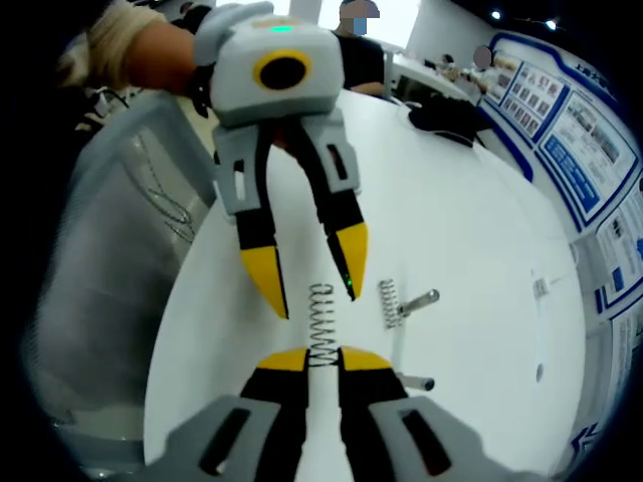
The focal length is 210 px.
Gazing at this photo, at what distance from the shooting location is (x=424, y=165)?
0.356 meters

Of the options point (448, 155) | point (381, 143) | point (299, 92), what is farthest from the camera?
point (448, 155)

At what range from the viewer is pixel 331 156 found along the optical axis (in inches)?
5.01

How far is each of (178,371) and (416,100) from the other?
9.443 ft

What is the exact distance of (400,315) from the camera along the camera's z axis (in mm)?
208

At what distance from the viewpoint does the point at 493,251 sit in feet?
0.926

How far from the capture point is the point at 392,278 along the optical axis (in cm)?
22.8

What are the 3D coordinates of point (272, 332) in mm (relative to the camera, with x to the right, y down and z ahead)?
(-49, 79, 181)

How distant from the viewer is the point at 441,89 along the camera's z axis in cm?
125.4

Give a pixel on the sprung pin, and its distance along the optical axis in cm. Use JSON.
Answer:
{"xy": [422, 297], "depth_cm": 17.1}

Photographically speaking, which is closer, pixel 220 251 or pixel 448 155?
pixel 220 251

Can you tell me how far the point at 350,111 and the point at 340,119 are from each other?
37.7 centimetres

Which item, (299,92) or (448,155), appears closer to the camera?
(299,92)

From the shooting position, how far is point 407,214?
280mm

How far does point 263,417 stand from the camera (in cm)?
4.4

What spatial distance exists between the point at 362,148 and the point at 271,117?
267 mm

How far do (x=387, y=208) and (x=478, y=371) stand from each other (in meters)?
0.259

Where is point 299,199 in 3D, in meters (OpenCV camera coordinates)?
(-0.032, -0.061, 0.262)
